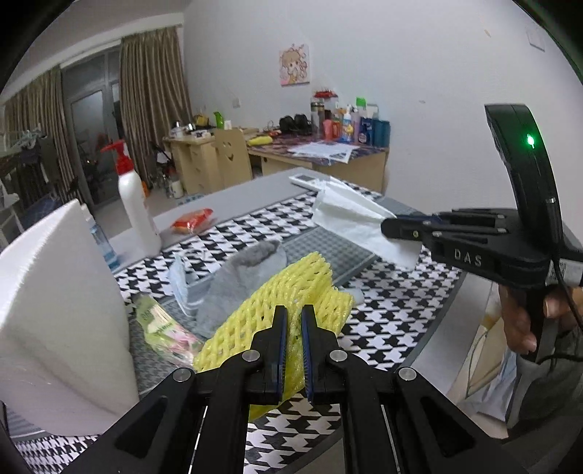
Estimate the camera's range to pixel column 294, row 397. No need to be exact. 0.17 meters
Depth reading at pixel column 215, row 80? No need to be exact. 1.85 meters
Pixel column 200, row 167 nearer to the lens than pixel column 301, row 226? No
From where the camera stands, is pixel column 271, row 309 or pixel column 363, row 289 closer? Pixel column 271, row 309
